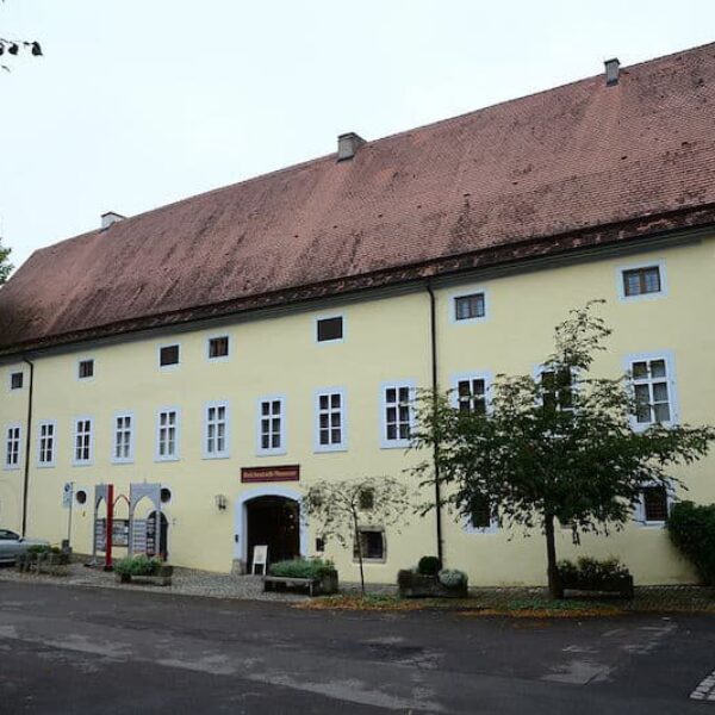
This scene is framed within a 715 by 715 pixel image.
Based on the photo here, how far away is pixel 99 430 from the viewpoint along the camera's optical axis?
28484 mm

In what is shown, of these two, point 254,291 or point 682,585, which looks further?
point 254,291

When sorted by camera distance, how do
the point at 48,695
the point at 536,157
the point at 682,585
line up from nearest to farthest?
the point at 48,695 < the point at 682,585 < the point at 536,157

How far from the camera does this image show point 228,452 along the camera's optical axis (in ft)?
82.0

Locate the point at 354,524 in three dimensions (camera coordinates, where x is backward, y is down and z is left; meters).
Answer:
(-22.42, 4.42, 0.08)

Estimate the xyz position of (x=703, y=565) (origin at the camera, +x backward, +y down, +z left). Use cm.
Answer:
(-1689, 414, -689)

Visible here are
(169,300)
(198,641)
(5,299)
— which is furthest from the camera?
(5,299)

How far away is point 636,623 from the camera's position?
44.2 feet

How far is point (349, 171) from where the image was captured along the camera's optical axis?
1117 inches

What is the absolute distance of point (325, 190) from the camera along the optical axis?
28141 millimetres

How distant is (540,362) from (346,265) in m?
6.53

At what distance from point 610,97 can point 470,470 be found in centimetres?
1335

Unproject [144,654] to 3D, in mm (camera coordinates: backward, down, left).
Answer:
(-11227, 3933, 2814)

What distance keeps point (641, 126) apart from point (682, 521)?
10661 millimetres

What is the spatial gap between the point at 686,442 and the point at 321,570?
8.71 meters

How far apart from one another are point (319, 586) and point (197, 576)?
19.1ft

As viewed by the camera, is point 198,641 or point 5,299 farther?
point 5,299

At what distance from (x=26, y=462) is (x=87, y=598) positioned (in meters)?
13.4

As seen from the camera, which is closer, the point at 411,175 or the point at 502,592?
the point at 502,592

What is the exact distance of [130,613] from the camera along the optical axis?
16.0 m

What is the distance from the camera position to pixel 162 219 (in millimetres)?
33281

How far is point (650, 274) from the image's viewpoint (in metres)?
19.3

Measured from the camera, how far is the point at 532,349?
2042 cm
